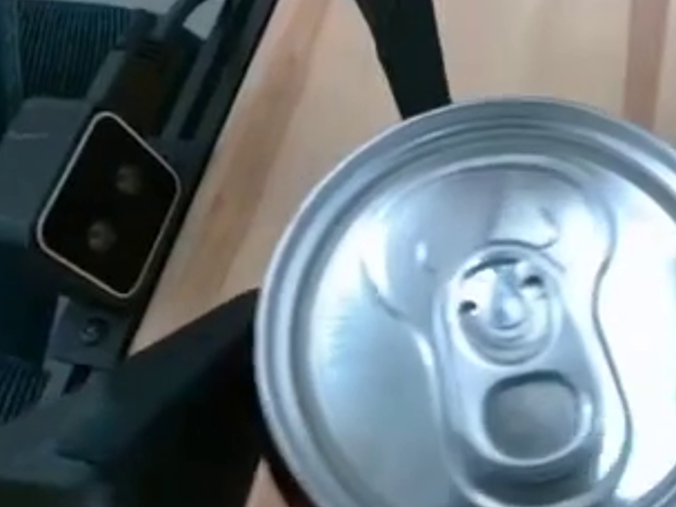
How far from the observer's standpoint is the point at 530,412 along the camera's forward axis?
0.234 ft

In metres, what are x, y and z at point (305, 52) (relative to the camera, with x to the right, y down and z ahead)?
(-0.011, -0.072, 0.257)

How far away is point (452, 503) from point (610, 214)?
3.5 cm

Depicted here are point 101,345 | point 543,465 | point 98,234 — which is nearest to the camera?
point 543,465

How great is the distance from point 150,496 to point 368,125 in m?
0.176

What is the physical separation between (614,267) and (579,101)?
0.522 feet

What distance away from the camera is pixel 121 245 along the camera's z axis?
0.208m

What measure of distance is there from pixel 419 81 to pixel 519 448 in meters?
0.070

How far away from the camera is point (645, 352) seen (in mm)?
71

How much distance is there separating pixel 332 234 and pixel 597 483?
3.8cm

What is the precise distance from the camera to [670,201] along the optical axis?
2.98 inches

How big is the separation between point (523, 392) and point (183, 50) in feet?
0.680

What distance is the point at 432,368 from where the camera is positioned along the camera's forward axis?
0.246ft

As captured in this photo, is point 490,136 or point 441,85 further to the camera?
point 441,85

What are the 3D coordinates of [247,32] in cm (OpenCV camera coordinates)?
(-3.3, -8.2, 26.6)

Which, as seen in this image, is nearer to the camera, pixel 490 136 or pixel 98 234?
pixel 490 136

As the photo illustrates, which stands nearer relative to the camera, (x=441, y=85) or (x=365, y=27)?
(x=441, y=85)

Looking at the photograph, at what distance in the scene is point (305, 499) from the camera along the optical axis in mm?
72

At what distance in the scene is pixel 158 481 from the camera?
0.077 m

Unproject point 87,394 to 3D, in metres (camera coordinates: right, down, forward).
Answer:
(-0.024, 0.014, 0.075)

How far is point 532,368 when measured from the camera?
0.073m

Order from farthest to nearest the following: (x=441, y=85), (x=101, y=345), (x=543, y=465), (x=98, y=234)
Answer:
(x=101, y=345)
(x=98, y=234)
(x=441, y=85)
(x=543, y=465)

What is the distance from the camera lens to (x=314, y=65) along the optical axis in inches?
9.95
